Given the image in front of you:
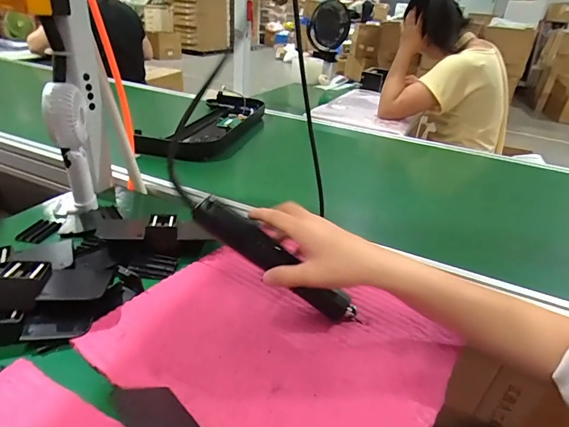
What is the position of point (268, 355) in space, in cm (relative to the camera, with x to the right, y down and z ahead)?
(-1.6, 14.1, 38.2)

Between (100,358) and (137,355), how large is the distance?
0.111 feet

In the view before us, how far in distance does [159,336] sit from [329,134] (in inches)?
33.55

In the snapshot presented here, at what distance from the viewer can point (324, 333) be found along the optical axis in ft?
1.340

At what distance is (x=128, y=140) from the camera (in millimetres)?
648

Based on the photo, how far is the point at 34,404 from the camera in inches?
12.20

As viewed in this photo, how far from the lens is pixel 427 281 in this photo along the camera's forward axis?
1.199ft

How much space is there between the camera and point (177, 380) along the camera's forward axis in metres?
0.343

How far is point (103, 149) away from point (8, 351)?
38.1 cm

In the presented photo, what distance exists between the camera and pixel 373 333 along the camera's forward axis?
419mm

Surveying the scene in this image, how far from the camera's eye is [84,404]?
1.036ft

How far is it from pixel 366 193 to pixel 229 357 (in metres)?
0.937

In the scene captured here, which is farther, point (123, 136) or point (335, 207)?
point (335, 207)

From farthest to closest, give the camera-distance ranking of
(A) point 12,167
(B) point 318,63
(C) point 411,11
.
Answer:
(B) point 318,63, (C) point 411,11, (A) point 12,167

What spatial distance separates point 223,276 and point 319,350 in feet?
0.517

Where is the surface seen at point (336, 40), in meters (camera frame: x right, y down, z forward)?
(0.248, -0.826, 1.825)

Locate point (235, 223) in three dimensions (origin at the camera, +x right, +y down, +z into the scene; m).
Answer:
(-0.054, 0.010, 0.415)

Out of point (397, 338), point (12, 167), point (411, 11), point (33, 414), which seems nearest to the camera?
point (33, 414)

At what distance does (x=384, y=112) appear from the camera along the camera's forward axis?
1242mm

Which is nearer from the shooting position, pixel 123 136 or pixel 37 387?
pixel 37 387

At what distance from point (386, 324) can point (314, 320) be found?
82 mm

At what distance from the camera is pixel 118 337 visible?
38.2 centimetres

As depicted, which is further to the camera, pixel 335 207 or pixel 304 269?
pixel 335 207
